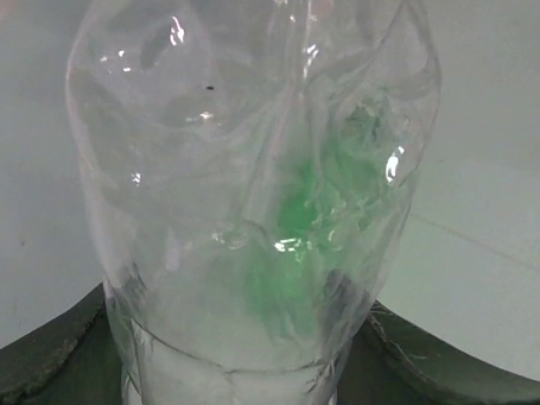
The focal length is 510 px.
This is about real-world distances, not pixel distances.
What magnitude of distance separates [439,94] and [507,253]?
4.60 inches

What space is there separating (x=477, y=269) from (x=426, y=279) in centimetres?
2.8

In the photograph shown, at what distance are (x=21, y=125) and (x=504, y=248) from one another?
1.452 feet

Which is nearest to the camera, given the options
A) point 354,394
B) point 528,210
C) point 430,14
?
point 354,394

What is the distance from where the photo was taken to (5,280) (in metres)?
0.415

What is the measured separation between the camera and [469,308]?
0.284m

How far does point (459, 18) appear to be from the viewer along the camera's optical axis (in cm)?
36.8

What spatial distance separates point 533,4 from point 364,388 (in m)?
0.340

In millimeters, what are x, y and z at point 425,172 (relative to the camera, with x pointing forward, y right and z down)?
(327, 97, -18)

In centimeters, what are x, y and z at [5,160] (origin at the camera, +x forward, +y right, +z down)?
(48.4, -25.8, -4.0)

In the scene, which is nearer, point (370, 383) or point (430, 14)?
point (370, 383)

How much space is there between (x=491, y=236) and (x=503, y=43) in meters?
0.137

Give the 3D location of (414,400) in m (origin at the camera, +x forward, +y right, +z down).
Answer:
(0.070, 0.020, 0.027)

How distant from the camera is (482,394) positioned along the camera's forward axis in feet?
0.208

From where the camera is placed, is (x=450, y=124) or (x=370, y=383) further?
(x=450, y=124)

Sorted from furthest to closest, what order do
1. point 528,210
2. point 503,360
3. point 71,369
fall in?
point 528,210, point 503,360, point 71,369

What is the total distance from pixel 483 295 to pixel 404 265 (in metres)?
0.046

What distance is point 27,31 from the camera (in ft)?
1.862

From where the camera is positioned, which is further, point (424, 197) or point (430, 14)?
point (430, 14)

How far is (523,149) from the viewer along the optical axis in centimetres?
31.2

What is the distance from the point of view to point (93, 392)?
0.093 metres

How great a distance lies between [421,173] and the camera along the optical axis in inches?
12.89

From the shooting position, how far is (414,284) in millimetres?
300
